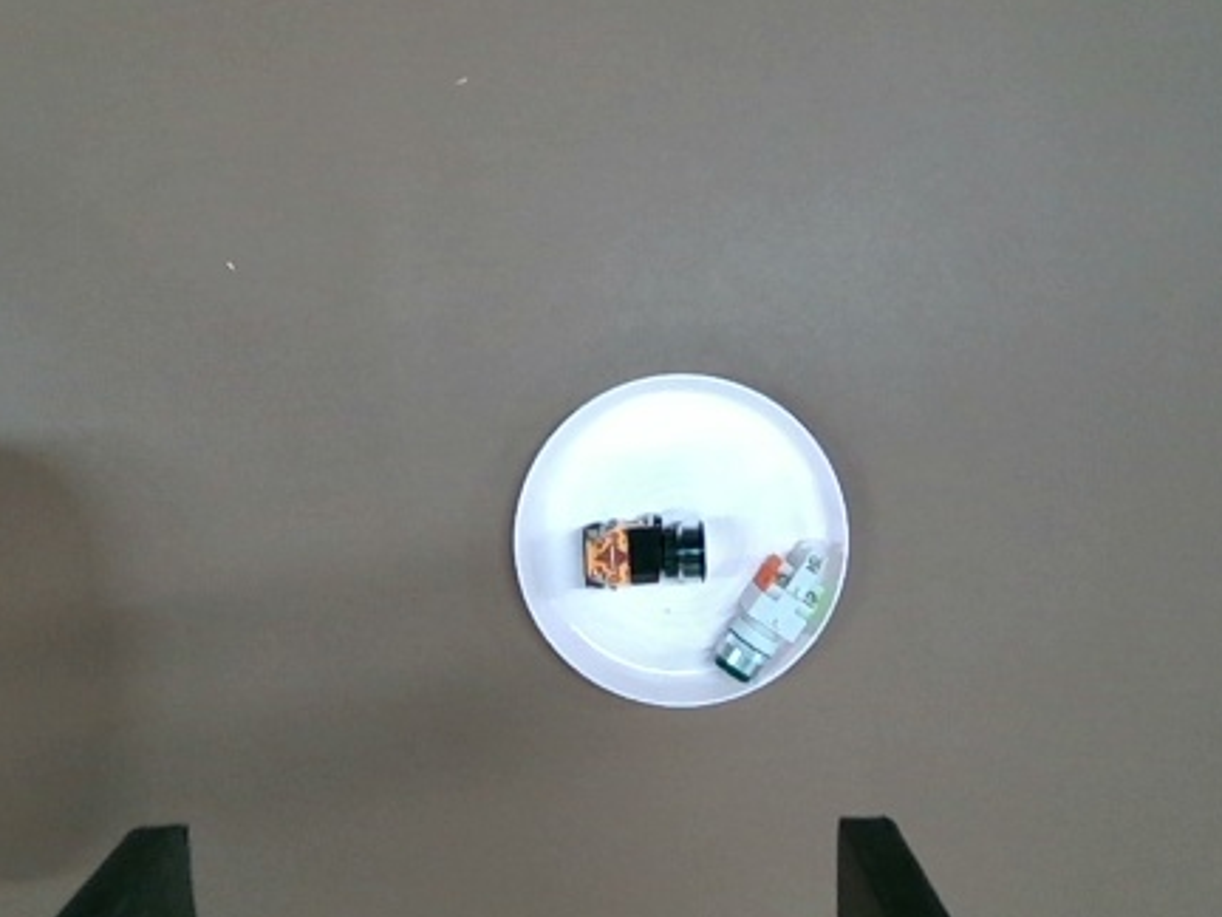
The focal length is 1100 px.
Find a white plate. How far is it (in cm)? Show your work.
Position in the image: (702, 445)
Edge pixels: (615, 693), (739, 386)
Apparent span = √((739 - 615)² + (693 - 386)²) = 331 px
True span ≈ 18.5 cm
Depth = focal length · true span / apparent span = 1100 · 18.5 / 331 = 61.5 cm
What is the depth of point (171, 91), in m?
0.62
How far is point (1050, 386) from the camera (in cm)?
61.6
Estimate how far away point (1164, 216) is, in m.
0.61
